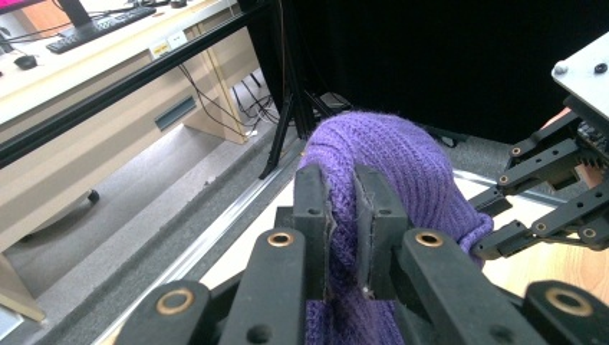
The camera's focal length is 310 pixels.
<question>Work out how far pixel 121,147 is from pixel 154,32.
(A) 22 centimeters
(B) 47 centimeters</question>
<answer>(B)</answer>
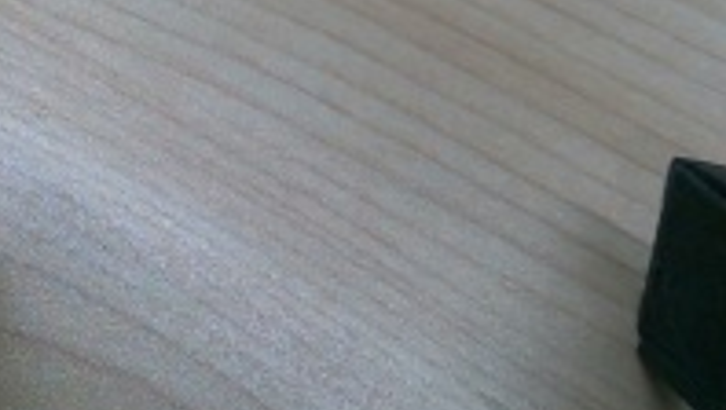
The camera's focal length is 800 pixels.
<question>Work out how far pixel 64,280 is from pixel 654,320.
(A) 7 centimeters
(B) 3 centimeters
(C) 4 centimeters
(D) 1 centimeter</question>
<answer>(A)</answer>
